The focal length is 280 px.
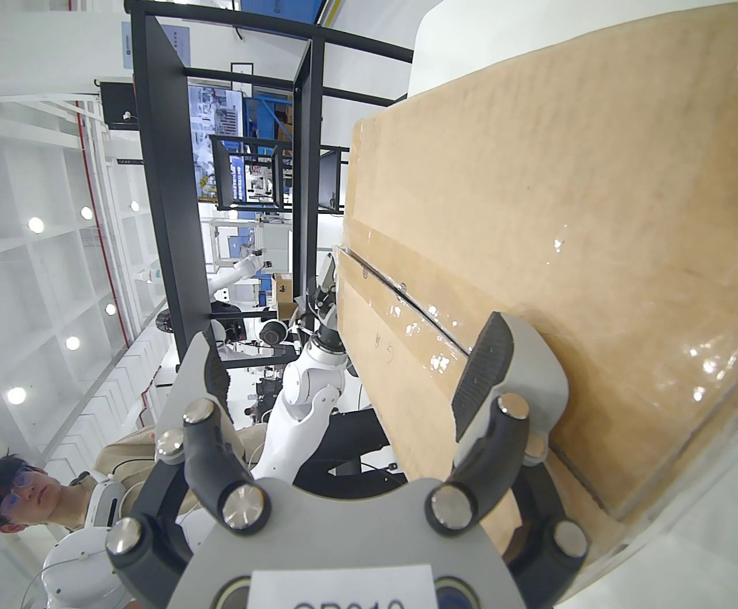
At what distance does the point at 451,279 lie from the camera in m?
0.147

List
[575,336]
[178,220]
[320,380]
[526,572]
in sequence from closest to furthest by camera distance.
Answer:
[526,572] < [575,336] < [320,380] < [178,220]

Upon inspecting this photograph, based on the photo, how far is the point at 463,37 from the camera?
1.143ft

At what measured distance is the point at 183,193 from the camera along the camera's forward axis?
2.313 feet

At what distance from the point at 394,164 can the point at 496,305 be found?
0.113 metres

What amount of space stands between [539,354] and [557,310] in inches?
1.11

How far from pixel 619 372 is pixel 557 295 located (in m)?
0.032

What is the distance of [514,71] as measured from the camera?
0.346ft

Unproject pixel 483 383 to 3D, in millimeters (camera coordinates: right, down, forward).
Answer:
(37, 25, 85)

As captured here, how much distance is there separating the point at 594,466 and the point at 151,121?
30.13 inches

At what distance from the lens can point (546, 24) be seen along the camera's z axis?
0.237 metres

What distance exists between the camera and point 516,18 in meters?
0.268

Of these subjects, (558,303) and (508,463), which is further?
(558,303)

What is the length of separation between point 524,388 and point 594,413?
1.43 inches

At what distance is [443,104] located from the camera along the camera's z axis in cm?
14.3

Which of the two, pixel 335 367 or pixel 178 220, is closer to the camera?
pixel 335 367

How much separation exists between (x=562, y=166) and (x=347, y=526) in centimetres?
13.1

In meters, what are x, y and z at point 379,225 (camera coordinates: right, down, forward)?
(0.013, -0.055, 0.202)

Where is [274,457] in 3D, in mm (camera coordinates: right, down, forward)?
(-154, 274, 489)

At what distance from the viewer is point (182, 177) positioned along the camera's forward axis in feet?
2.278

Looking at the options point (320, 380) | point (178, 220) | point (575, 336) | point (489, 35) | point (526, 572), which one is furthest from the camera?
point (178, 220)

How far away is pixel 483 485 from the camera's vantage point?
62mm

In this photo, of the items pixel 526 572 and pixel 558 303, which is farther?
pixel 558 303
